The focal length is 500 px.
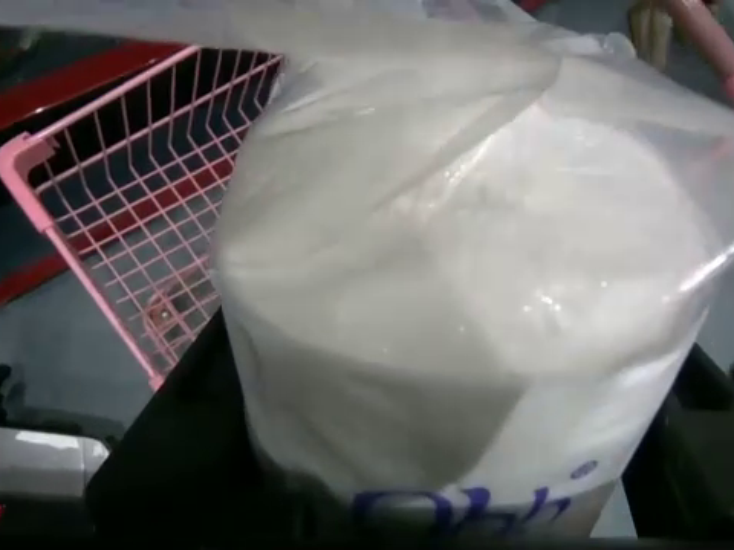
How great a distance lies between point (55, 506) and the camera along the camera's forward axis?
31.32 inches

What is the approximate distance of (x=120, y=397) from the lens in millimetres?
1079

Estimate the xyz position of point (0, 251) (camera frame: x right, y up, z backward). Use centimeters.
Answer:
(-70.9, 4.6, -100.6)

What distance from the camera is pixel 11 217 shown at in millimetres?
1010

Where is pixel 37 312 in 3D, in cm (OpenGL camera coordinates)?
(-67.4, -7.7, -106.1)

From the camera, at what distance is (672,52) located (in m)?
1.596

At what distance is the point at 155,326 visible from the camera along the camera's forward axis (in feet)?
3.586

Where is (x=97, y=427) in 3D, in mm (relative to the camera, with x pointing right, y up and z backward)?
(-552, -313, -1056)

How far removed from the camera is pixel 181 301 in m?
1.137

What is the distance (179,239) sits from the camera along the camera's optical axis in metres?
1.182

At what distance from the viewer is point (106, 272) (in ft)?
3.664

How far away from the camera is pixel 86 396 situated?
106.3 centimetres

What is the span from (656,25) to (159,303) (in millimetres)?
1698
